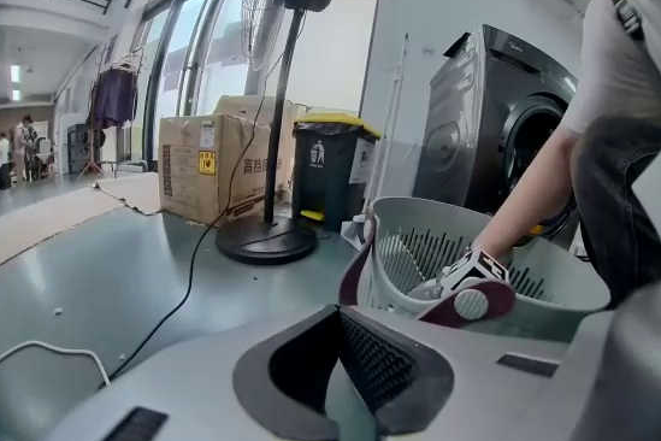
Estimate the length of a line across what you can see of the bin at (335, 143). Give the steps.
Real span ~ 50.6 cm
Edge pixels: (318, 220), (340, 114)
Apparent span = sqrt((340 - 318)**2 + (220 - 114)**2) = 108 px
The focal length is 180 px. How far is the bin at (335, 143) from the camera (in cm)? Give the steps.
Distance = focal length * real span / apparent span = 180 * 50.6 / 108 = 84.3 cm
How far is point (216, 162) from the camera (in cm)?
61.1
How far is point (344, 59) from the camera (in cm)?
118.9
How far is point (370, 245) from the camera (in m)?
0.163
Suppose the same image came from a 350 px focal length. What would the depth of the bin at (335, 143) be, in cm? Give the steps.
Distance = focal length * real span / apparent span = 350 * 50.6 / 108 = 164.0 cm
